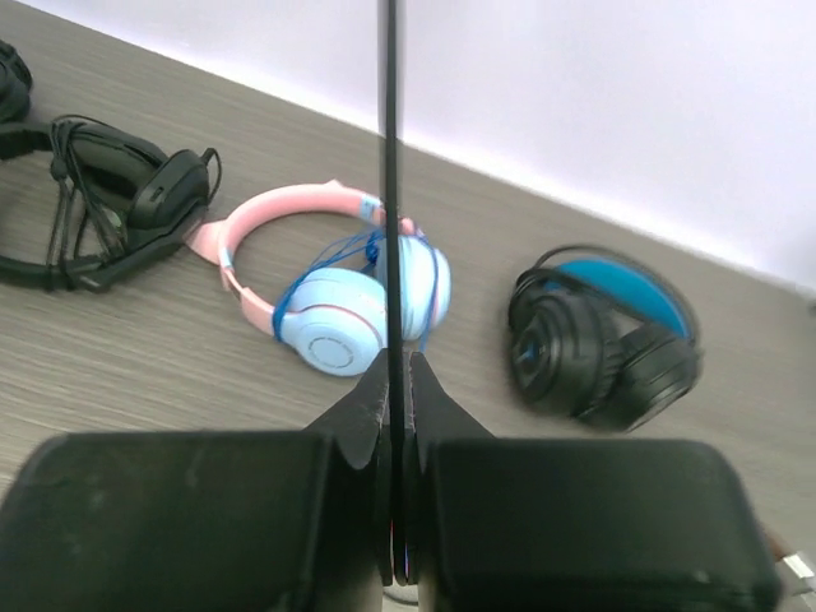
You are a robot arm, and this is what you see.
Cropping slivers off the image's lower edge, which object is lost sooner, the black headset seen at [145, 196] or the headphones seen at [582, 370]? the headphones
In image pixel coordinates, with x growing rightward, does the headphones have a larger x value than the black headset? yes
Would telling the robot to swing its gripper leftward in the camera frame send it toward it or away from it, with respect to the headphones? away from it
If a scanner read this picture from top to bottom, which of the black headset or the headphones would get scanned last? the headphones
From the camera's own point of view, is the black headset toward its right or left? left
